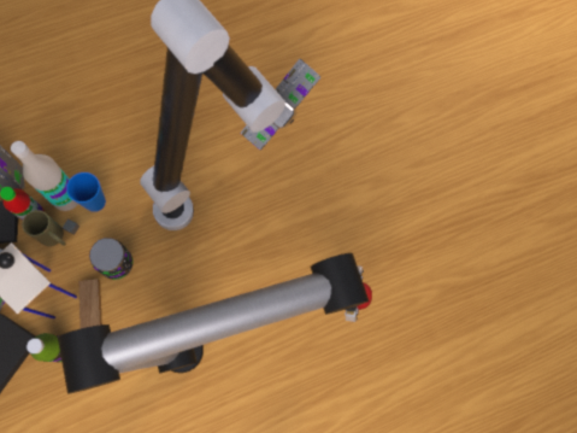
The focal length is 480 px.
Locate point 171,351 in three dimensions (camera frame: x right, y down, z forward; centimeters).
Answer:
(-18.9, 21.8, 76.2)

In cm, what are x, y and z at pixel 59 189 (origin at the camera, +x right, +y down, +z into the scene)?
(-55.5, -6.5, 114.1)

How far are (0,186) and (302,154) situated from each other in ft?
2.66

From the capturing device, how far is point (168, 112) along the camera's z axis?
84.1 cm

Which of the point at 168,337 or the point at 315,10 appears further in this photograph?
the point at 315,10

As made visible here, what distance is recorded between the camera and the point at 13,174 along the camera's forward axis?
1199 mm

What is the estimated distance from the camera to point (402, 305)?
1.28 meters

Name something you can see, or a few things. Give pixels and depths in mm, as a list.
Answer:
- bottle [45,176]: 1069 mm
- jar [111,258]: 1125 mm

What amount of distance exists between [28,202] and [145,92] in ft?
1.51

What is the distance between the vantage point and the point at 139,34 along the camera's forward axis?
144.1cm

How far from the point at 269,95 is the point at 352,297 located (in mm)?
380

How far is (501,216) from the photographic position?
54.53 inches

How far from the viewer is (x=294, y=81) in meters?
1.15

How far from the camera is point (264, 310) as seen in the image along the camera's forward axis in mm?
797

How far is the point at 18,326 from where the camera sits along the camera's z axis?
1129 mm

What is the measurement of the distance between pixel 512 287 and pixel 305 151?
2.191 feet
